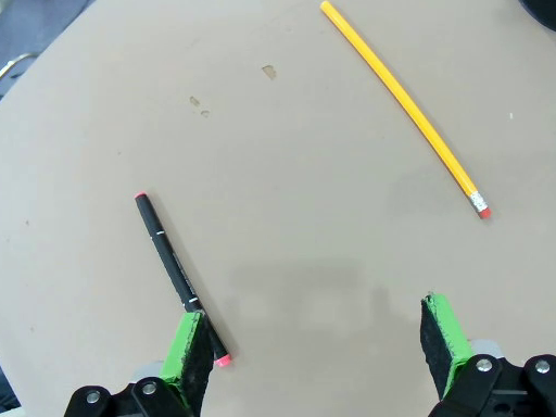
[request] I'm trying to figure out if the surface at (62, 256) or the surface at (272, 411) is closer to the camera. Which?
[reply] The surface at (272, 411) is closest.
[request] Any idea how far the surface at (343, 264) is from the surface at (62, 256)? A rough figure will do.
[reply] approx 23 cm
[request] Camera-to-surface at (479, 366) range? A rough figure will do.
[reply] The camera is 9 cm from the surface at (479, 366).
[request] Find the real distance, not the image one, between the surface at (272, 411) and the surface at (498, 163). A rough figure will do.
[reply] Straight line: 22 cm.
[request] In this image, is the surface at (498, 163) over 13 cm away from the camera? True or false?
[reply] True
